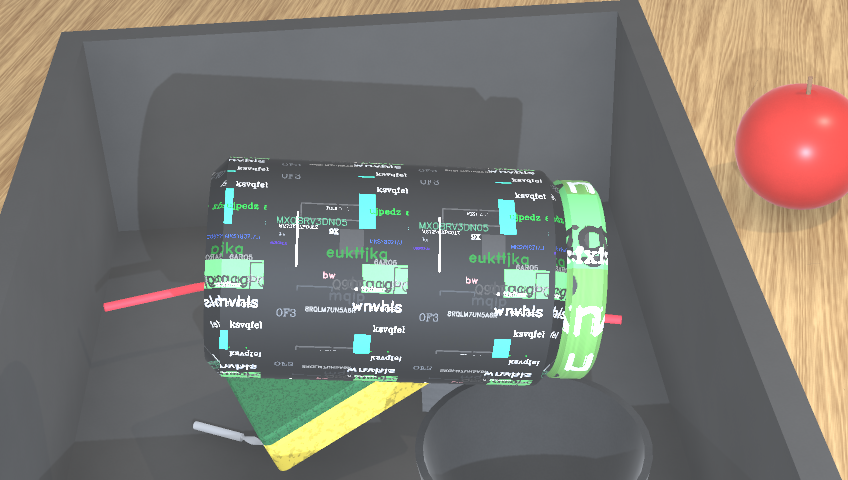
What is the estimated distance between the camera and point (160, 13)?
1.033 metres

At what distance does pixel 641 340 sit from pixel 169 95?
0.275 meters

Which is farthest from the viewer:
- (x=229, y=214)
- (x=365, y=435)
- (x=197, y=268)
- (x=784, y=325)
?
(x=197, y=268)

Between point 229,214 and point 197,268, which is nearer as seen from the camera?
point 229,214

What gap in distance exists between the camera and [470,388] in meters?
0.558

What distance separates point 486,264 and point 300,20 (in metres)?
0.281

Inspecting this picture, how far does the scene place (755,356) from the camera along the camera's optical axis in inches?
19.97

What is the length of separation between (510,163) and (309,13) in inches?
11.66

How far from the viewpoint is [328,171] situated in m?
0.521

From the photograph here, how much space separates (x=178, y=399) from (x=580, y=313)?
243mm

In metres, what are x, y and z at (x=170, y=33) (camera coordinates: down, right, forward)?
(-0.106, -0.130, 0.735)

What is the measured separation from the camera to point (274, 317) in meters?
0.500

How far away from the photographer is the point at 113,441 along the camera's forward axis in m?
0.655

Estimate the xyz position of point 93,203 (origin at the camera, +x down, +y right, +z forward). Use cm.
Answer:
(-1.9, -16.9, 73.2)

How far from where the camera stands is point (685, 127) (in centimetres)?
64.0

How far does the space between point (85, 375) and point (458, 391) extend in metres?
0.220

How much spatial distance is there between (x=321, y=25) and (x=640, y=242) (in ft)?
0.646

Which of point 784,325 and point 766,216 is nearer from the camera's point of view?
point 784,325

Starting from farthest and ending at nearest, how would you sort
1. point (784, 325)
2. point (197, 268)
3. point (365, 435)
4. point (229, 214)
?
1. point (197, 268)
2. point (784, 325)
3. point (365, 435)
4. point (229, 214)

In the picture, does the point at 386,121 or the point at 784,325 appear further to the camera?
the point at 386,121

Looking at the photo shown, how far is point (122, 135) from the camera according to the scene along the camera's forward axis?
763mm

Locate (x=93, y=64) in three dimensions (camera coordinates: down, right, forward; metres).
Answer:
(-0.090, -0.170, 0.738)

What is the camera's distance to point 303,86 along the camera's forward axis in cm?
75.3
